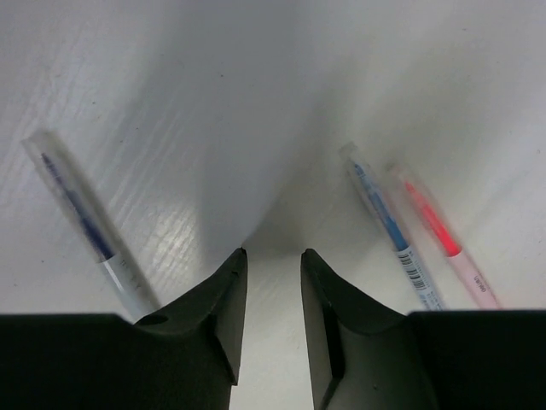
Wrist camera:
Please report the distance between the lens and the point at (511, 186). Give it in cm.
15.5
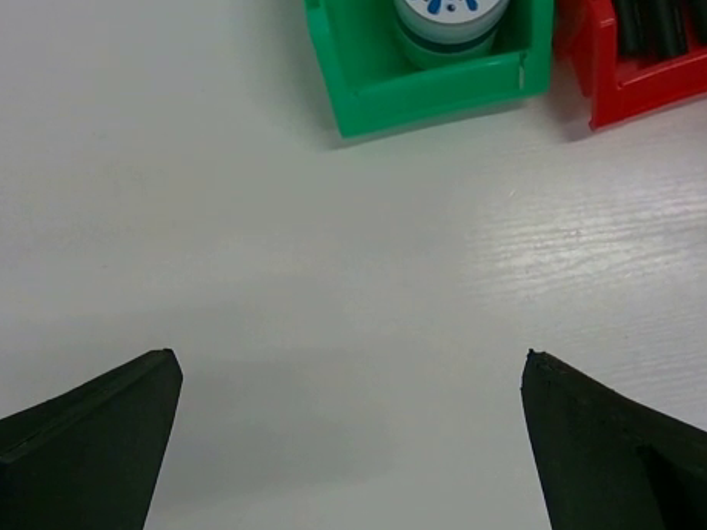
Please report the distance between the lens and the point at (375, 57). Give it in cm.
37.5
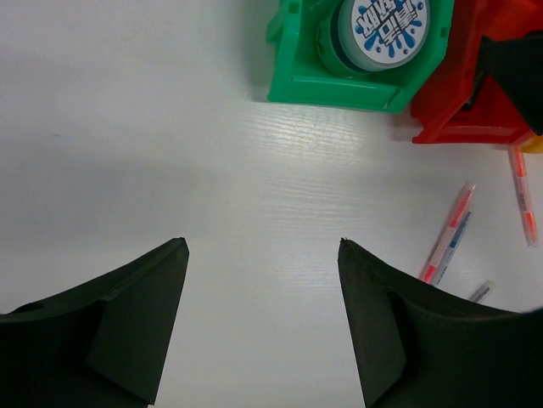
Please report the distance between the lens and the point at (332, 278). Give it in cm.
35.7
